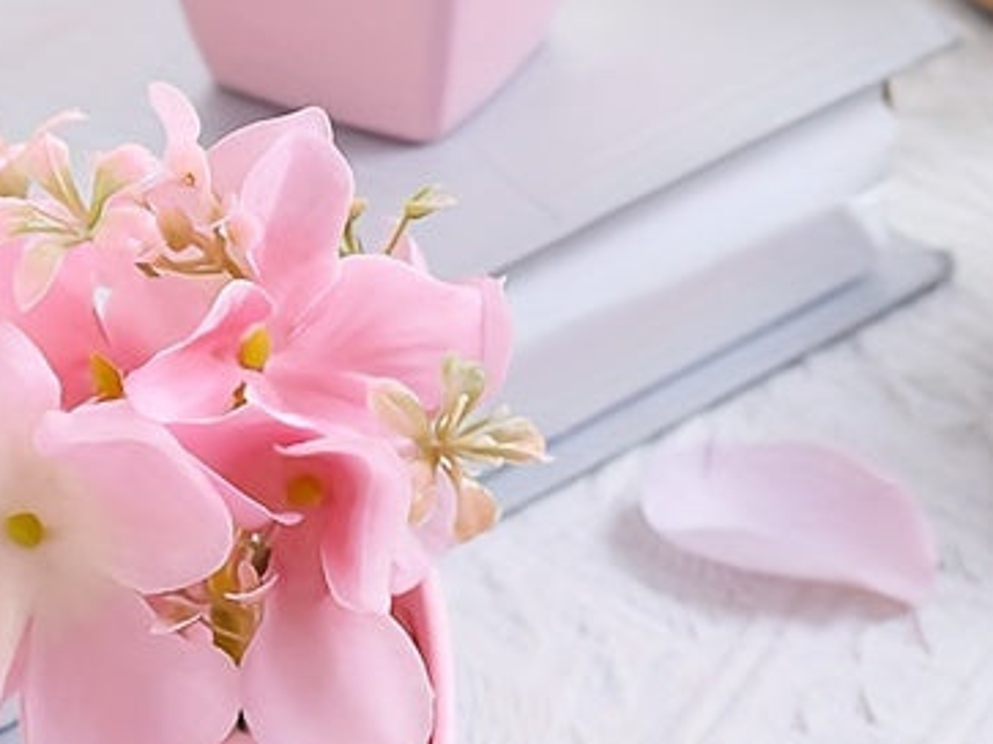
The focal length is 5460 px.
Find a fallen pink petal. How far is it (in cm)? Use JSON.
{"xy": [791, 515], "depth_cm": 84.6}
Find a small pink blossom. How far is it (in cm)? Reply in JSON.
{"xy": [20, 562], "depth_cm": 70.7}
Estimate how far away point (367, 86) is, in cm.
86.7
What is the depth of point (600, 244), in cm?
86.0
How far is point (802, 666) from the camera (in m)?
0.82
